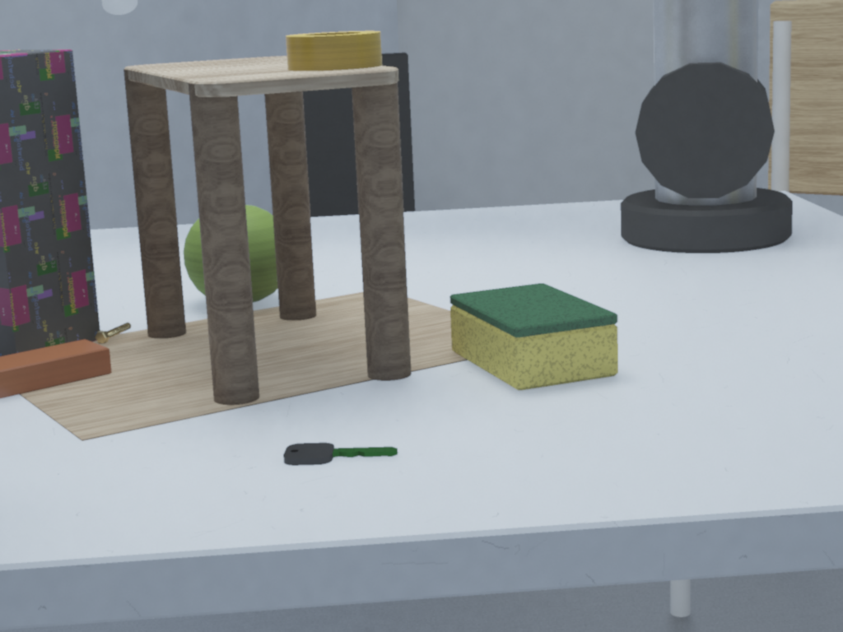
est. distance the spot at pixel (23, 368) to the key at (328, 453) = 23 cm
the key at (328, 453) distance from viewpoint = 70 cm
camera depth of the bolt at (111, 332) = 96 cm
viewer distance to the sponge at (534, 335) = 79 cm
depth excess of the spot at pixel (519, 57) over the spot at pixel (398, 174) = 391 cm
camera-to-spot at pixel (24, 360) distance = 85 cm
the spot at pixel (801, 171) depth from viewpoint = 222 cm
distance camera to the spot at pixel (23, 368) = 83 cm
